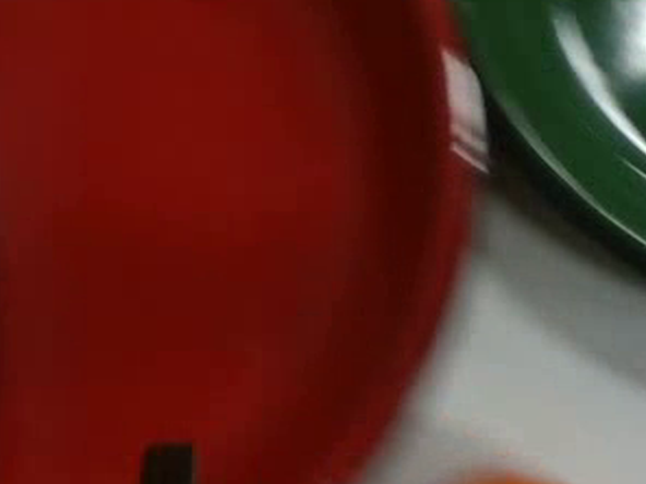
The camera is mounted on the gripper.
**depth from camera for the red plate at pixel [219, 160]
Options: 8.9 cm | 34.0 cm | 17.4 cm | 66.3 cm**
34.0 cm

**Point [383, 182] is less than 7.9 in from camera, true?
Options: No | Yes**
No

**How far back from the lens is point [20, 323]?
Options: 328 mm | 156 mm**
328 mm

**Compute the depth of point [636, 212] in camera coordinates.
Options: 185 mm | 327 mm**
327 mm

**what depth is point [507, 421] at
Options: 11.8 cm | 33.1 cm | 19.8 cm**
33.1 cm

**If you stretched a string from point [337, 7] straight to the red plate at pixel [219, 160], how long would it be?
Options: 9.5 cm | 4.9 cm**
4.9 cm

